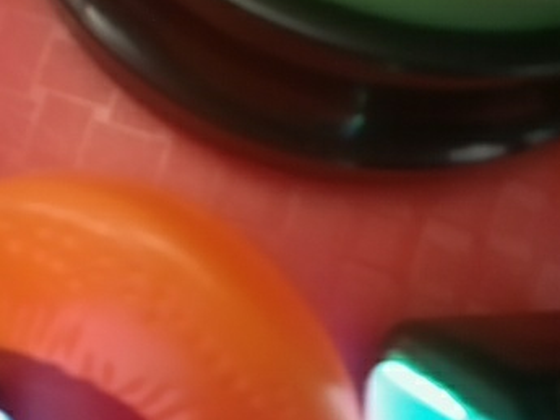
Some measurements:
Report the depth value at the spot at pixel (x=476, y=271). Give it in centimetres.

7.1cm.

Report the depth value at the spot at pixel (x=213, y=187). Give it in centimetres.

6.5cm.

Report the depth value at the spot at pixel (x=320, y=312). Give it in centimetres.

6.6cm.

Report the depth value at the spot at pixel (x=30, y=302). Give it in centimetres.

5.0cm.

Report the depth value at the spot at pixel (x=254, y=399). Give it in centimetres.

5.2cm.

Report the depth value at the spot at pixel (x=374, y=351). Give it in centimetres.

6.7cm.

